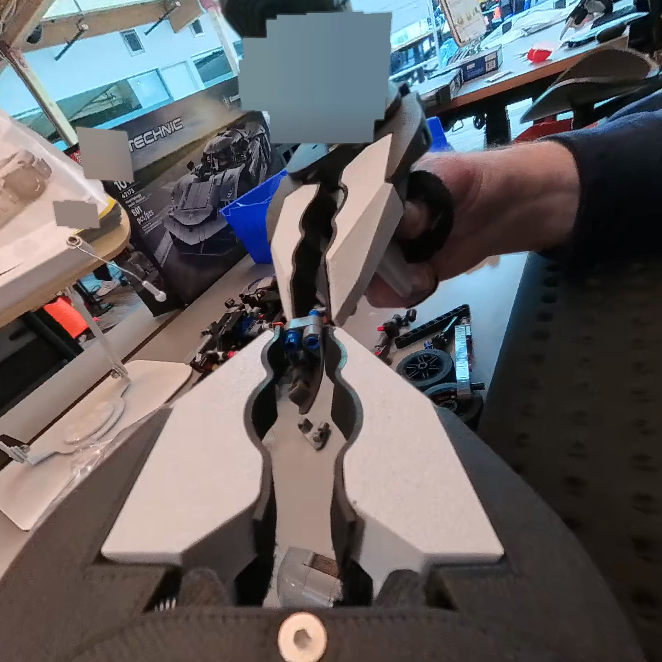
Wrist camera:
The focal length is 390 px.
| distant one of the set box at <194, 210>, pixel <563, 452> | set box at <194, 210> |
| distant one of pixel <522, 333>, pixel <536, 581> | pixel <522, 333> |
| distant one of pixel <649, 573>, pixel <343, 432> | pixel <649, 573> |
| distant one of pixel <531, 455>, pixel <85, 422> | pixel <85, 422> |
